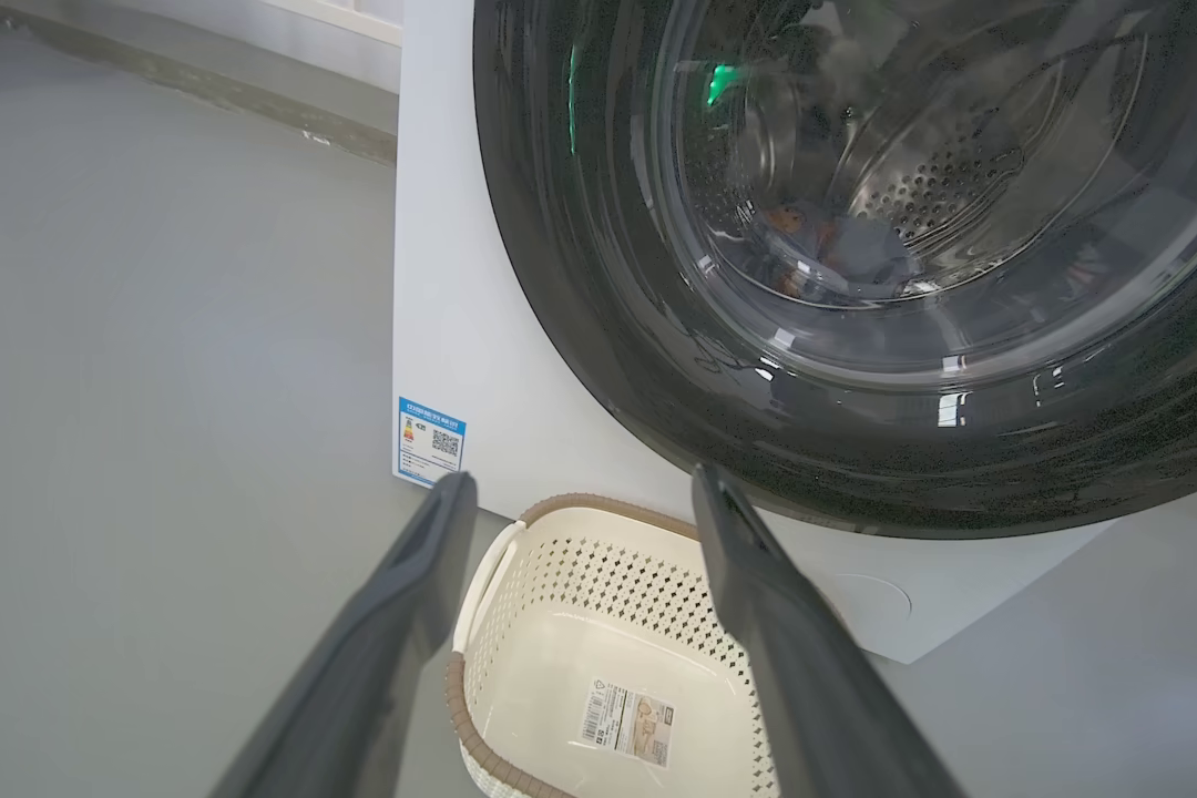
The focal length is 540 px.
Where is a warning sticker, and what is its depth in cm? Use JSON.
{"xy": [627, 722], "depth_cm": 45.5}
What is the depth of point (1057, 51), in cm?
25.2
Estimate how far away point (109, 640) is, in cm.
40.1
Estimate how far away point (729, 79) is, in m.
0.298
